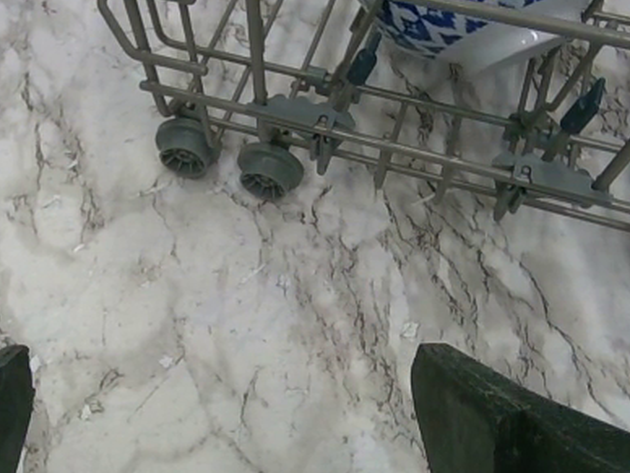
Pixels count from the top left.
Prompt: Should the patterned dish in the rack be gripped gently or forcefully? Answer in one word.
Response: Gently

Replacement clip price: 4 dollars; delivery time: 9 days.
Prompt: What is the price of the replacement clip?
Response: 4 dollars

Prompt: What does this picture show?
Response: A grey wire rack with small wheels, holding a blue and white patterned dish, stands on a marble-patterned surface.

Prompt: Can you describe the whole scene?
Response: A grey wire rack with plastic wheels sits along the top of the view on a white and grey marble-patterned surface. Part of a blue and white dish is visible in the rack. Dark gripper fingers show at the lower left and lower right.

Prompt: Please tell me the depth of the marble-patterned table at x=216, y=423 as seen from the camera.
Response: 0.300 m.

